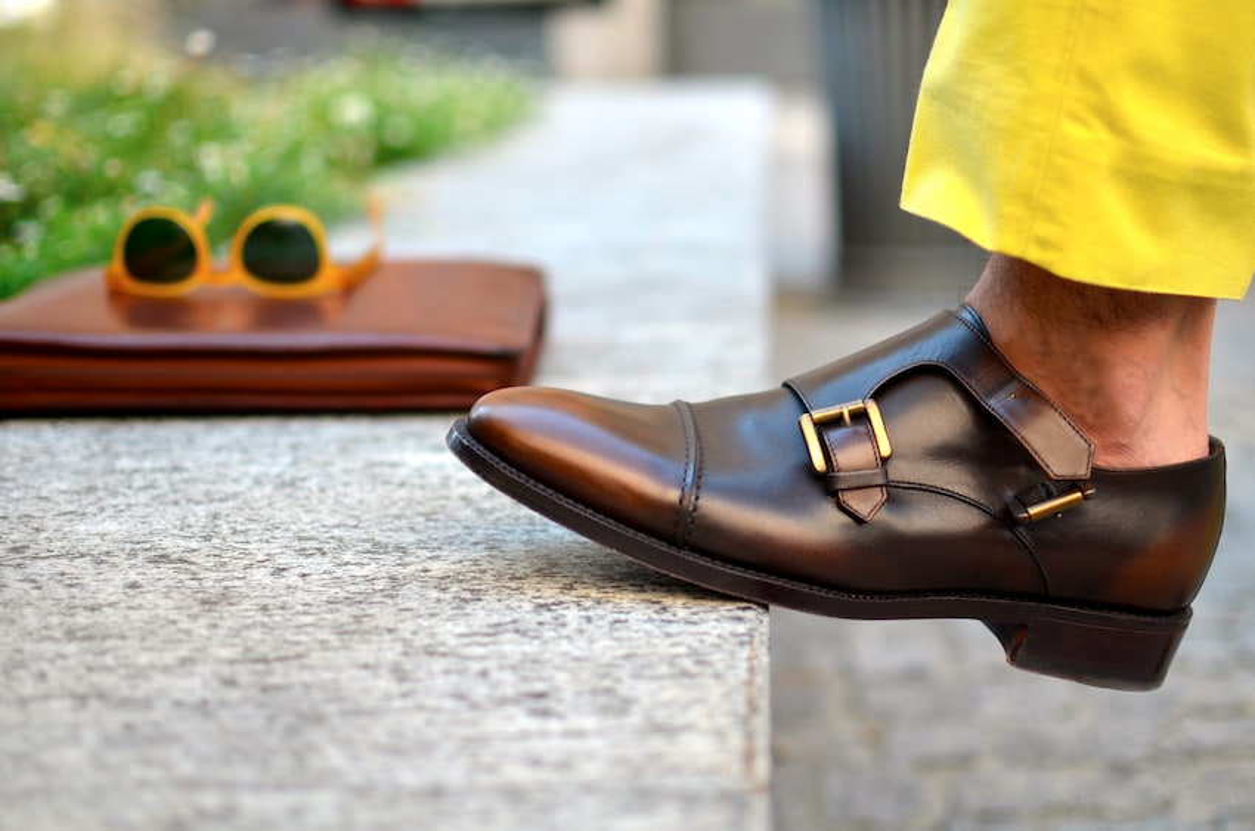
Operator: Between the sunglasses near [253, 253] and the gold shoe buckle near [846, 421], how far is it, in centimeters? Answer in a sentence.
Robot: The estimated distance from the sunglasses near [253, 253] to the gold shoe buckle near [846, 421] is 44.2 cm.
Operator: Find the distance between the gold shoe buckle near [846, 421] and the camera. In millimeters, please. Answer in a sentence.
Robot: The gold shoe buckle near [846, 421] has a depth from the camera of 811 mm.
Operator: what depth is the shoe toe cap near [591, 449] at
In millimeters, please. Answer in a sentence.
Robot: Measured from the camera, the shoe toe cap near [591, 449] is 802 mm away.
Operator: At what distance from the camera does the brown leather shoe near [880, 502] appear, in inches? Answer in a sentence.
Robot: The estimated depth of the brown leather shoe near [880, 502] from the camera is 31.5 in.
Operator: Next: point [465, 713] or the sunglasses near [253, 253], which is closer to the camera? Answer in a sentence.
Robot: Checking point [465, 713] against the sunglasses near [253, 253], the one with less depth is point [465, 713].
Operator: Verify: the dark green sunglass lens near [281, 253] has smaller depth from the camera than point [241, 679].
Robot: No
